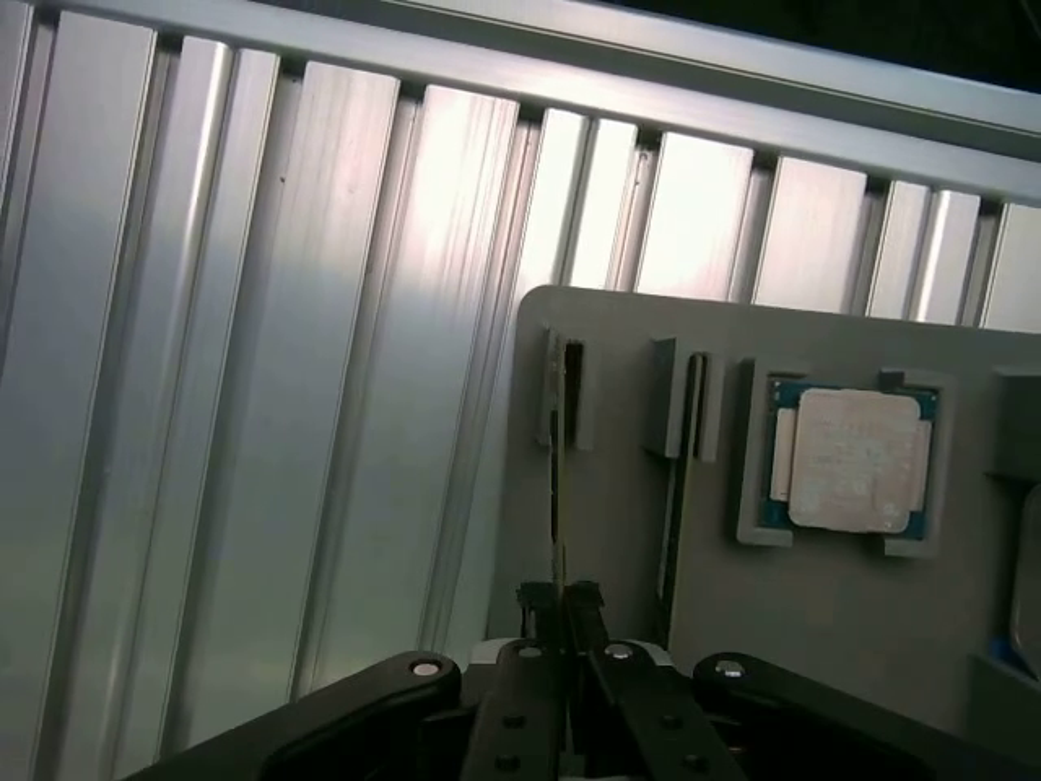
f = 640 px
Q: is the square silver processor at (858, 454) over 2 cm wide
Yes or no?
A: Yes.
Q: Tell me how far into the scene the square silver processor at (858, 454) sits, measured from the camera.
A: Around 0.196 m.
